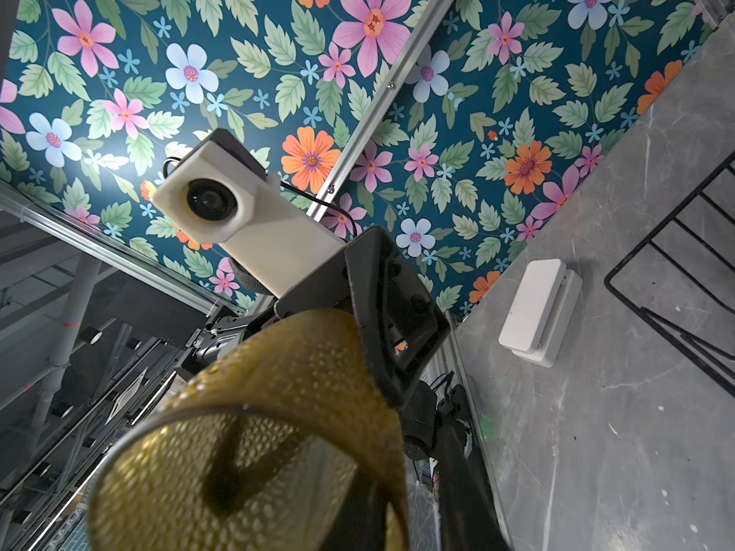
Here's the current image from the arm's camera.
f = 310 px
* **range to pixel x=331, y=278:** 169 millimetres
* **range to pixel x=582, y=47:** 501 millimetres
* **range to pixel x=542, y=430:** 382 millimetres
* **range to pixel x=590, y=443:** 321 millimetres
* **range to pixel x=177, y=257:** 755 millimetres
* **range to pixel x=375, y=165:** 632 millimetres
